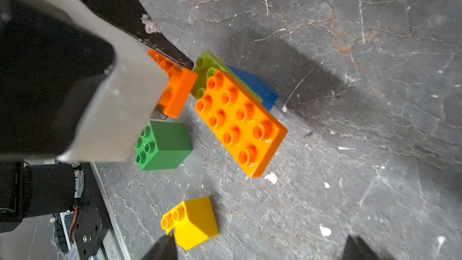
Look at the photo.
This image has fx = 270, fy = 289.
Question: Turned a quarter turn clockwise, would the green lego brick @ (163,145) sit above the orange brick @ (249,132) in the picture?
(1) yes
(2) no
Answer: 1

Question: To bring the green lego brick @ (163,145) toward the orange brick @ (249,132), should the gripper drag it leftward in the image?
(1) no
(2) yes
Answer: 1

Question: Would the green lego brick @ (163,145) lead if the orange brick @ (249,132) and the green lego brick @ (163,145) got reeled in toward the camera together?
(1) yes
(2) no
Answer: 2

